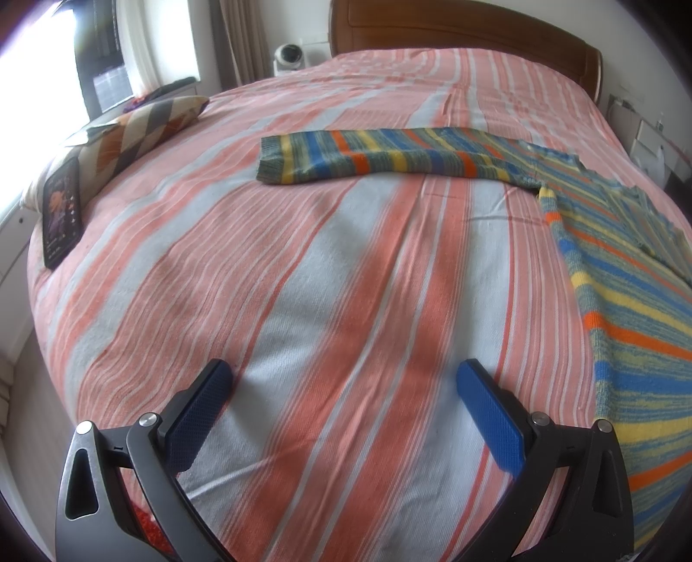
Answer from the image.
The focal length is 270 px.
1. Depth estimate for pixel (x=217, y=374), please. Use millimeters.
approx. 84 mm
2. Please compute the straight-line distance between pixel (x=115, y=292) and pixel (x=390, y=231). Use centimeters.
approx. 16.6 cm
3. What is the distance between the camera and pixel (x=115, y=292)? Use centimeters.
approx. 11.6 cm
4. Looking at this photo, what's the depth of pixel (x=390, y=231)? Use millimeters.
approx. 136 mm
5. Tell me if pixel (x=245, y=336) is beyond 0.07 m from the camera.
yes
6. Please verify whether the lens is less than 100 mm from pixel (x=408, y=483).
yes
